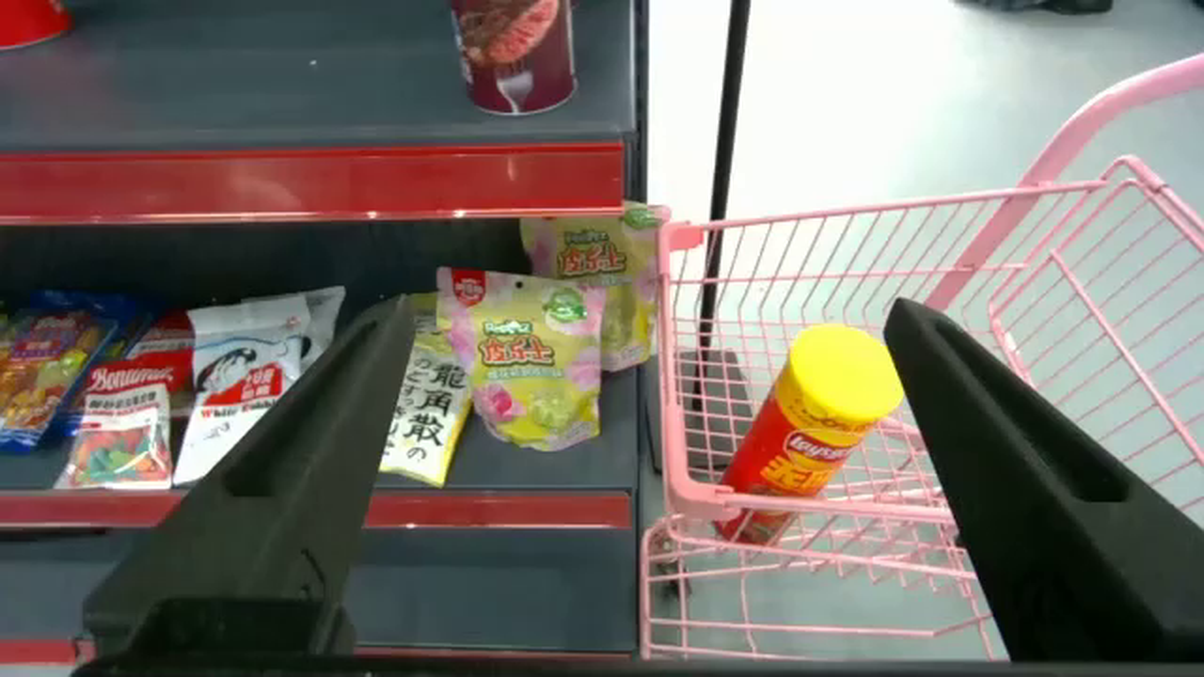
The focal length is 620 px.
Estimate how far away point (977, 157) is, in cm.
204.4
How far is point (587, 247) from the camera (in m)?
0.691
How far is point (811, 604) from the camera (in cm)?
110.2
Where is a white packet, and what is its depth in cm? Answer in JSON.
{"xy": [249, 331], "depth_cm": 75.6}
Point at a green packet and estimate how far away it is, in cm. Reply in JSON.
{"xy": [595, 251], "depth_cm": 69.1}
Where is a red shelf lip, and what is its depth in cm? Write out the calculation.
Position in the image: (508, 179)
Edge pixels: (311, 149), (313, 219)
Apparent span = sqrt((313 - 311)**2 + (219 - 149)**2) = 70 px
True span ~ 4.0 cm
Distance = focal length * true span / apparent span = 620 * 4.0 / 70 = 35.4 cm
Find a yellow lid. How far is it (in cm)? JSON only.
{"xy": [841, 367], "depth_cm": 37.3}
